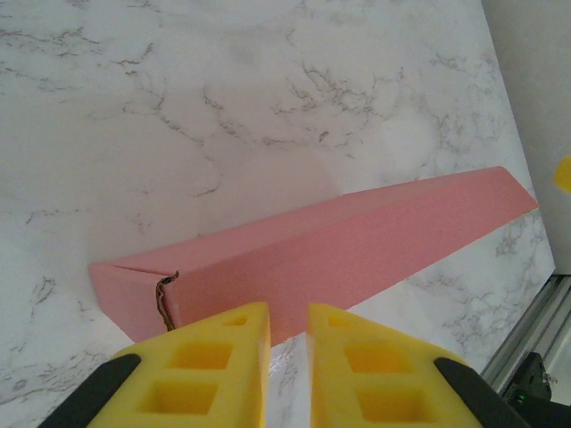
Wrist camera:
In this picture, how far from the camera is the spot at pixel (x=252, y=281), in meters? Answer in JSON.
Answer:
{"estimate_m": 0.095}
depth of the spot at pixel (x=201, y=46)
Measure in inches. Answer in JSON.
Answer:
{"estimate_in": 9.6}
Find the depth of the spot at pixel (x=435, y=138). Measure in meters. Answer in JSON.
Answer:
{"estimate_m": 0.406}
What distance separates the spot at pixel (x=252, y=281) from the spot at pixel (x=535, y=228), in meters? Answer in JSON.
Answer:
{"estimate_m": 0.604}
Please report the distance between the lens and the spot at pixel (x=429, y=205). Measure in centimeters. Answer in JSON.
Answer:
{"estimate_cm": 14.6}
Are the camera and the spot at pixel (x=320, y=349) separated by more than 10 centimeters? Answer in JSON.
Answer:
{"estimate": false}
